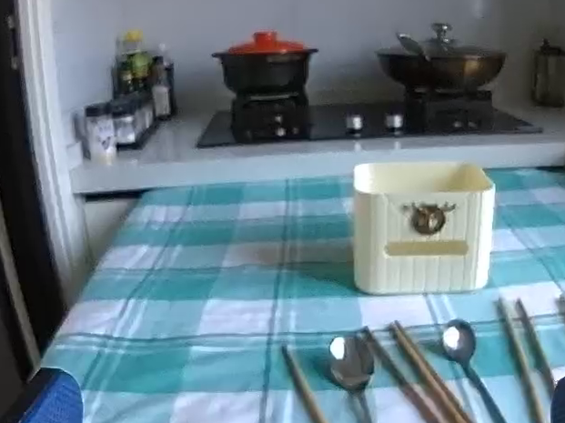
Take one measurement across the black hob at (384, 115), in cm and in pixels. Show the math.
Actual size ≈ 71.8 cm
Edge pixels: (208, 123), (502, 111)
Size in the image = √((502 - 208)² + (123 - 111)²) = 294 px
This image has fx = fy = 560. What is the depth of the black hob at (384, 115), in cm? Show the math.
Depth = focal length · actual size / size in the image = 560 · 71.8 / 294 = 136.8 cm
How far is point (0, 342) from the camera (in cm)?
108.1
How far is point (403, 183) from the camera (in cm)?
73.1
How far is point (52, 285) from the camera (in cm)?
104.3
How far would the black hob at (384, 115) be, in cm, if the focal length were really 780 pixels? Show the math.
Depth = focal length · actual size / size in the image = 780 · 71.8 / 294 = 190.5 cm
